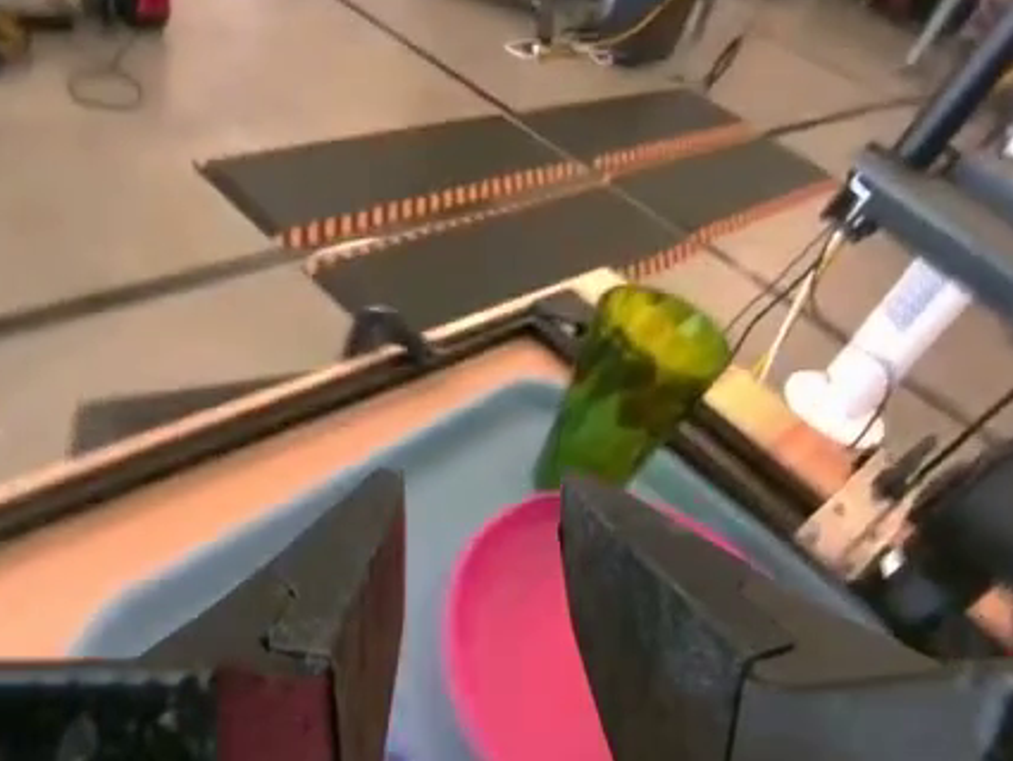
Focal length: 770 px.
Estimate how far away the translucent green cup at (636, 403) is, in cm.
50.2
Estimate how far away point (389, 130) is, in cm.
323.9
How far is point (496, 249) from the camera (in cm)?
269.0
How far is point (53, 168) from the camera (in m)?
2.47
